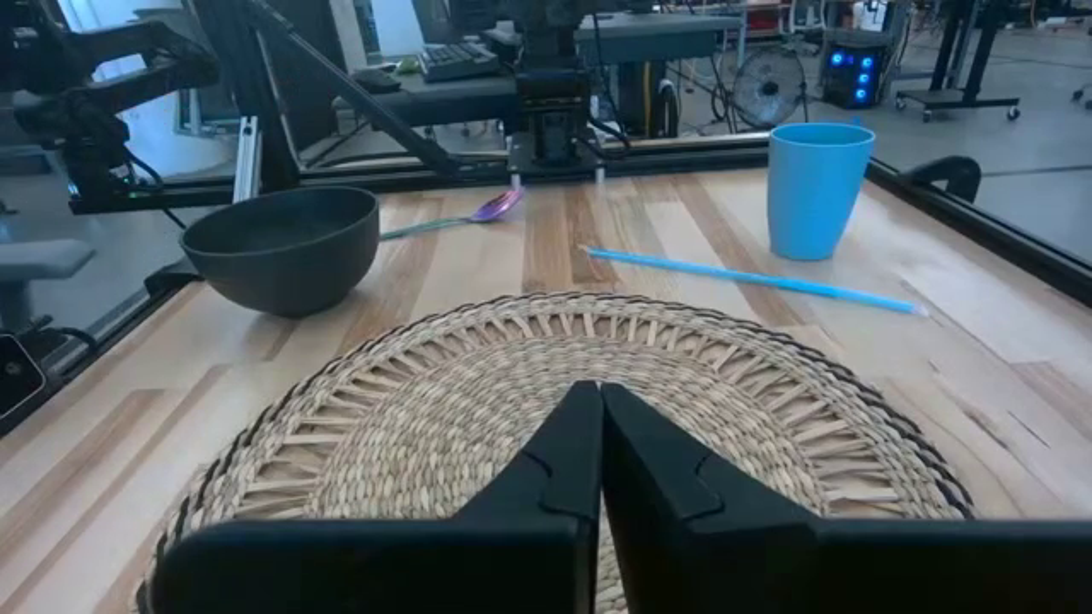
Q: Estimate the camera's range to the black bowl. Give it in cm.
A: 51.6
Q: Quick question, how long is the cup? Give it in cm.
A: 12.1
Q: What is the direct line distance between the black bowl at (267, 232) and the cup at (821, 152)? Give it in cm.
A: 48.8
